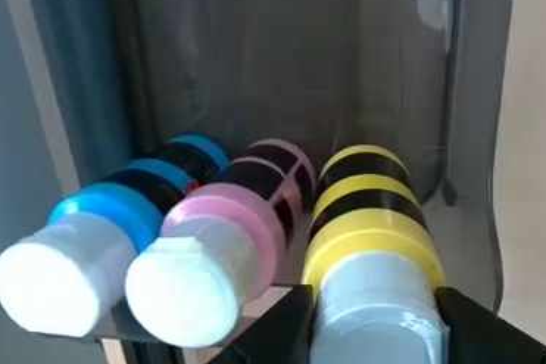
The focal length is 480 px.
> teleop here, will the pink bottle seen at (205, 268) fit between the pads at 0.06 meters open?
(A) Yes
(B) No
(A)
> Quick one: depth of the pink bottle seen at (205, 268)?
(A) 0.10 meters
(B) 0.05 meters
(C) 0.02 meters
(A)
